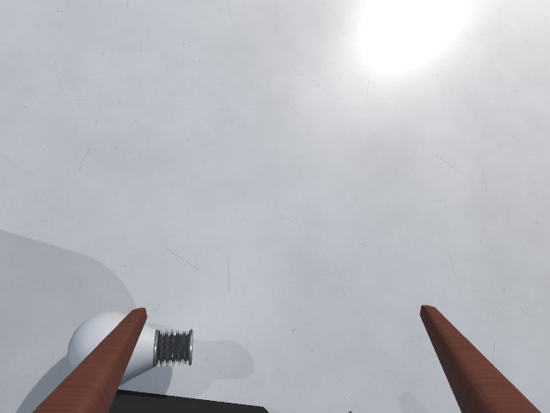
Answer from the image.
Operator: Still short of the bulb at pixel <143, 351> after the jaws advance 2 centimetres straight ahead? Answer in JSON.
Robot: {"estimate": true}
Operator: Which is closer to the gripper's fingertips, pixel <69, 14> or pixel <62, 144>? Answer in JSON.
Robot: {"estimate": "pixel <62, 144>"}
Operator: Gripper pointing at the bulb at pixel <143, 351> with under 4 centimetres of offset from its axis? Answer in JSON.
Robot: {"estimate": false}
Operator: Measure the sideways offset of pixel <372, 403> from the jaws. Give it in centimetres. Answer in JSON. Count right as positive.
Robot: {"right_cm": 5.0}
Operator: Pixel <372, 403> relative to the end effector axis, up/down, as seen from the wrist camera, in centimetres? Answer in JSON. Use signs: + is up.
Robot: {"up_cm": -10.8}
